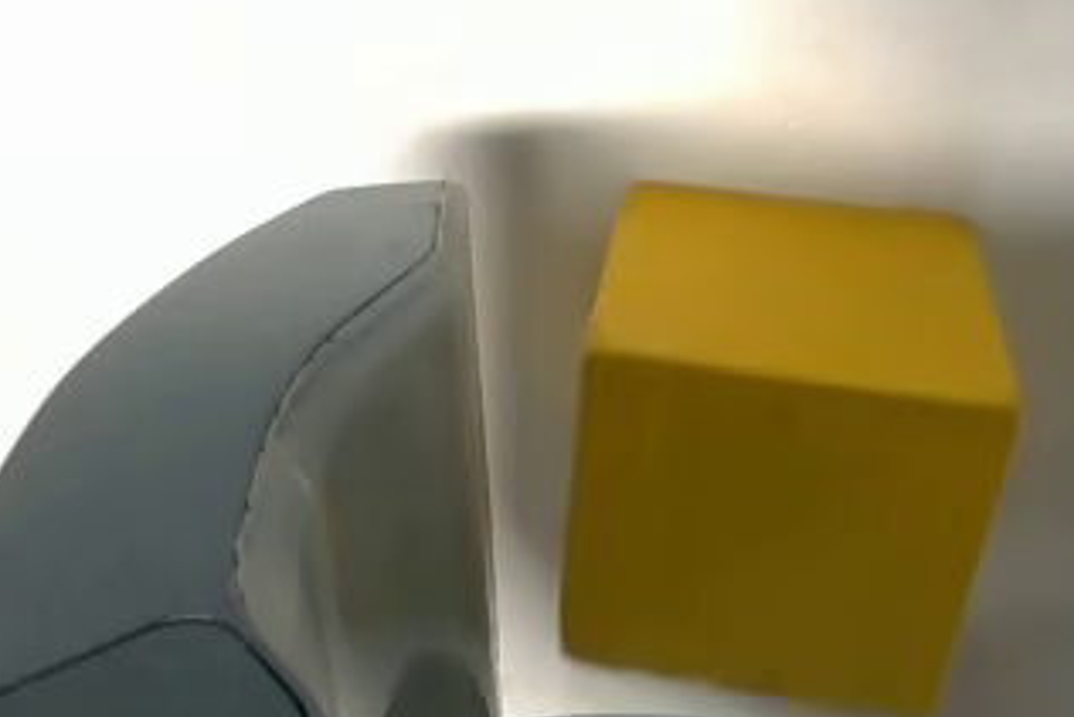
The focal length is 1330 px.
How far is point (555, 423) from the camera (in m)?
0.179
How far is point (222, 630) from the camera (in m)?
0.074
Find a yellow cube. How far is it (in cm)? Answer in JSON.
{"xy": [797, 368], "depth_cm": 12.1}
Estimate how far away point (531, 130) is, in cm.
15.9
